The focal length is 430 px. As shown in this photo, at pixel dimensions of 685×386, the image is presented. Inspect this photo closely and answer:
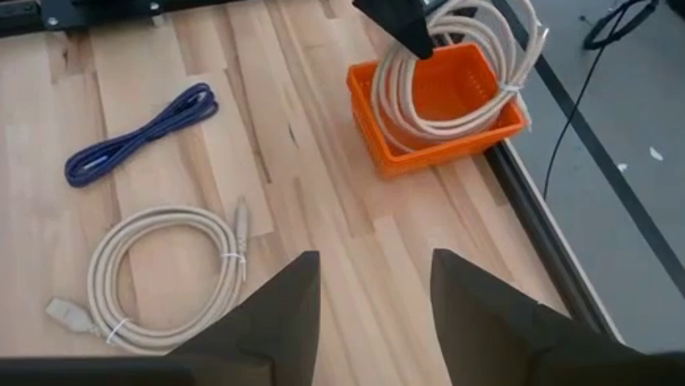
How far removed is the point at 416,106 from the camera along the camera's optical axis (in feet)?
1.60

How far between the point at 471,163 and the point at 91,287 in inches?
15.64

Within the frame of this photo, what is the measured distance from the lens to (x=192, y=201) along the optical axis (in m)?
0.42

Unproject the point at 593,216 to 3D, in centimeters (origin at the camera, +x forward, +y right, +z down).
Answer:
(146.8, 86.2, 8.0)

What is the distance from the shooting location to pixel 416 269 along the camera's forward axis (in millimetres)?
421

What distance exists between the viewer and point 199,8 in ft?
1.71

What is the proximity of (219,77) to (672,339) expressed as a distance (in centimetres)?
154.8

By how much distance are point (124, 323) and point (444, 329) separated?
0.34m

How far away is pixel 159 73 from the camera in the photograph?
0.48 meters

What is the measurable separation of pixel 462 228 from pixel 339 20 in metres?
0.30

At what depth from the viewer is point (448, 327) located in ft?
0.30

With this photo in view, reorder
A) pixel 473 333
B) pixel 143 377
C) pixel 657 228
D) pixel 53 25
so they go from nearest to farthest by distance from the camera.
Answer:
pixel 143 377 < pixel 473 333 < pixel 53 25 < pixel 657 228

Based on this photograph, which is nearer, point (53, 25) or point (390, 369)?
point (390, 369)

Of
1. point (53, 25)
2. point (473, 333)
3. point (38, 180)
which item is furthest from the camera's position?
point (53, 25)

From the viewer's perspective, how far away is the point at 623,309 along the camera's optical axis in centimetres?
134.1

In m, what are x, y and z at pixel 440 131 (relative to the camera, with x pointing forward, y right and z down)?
(0.418, 0.095, -0.060)

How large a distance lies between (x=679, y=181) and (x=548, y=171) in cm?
52.1

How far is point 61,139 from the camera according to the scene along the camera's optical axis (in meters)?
0.43

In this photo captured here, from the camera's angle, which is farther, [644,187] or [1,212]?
[644,187]

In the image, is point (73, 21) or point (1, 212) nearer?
point (1, 212)

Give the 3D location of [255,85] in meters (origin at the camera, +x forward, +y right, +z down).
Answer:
(0.485, -0.099, -0.122)

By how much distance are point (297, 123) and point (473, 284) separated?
40.6 cm

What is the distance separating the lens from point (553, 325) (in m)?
0.07
